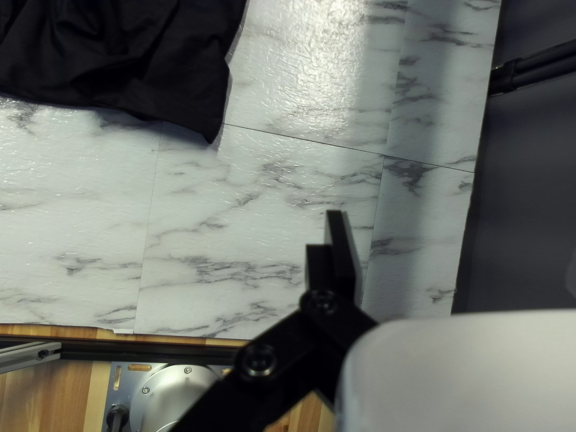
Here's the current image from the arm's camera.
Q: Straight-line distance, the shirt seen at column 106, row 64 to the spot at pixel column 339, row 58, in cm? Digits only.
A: 29.6
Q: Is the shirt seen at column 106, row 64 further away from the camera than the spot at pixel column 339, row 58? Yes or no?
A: No.
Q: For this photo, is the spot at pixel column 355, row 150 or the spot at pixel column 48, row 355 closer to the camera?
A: spot at pixel column 48, row 355
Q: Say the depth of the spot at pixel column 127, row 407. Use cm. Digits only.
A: 52.9
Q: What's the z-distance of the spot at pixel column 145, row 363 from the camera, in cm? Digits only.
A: 53.0
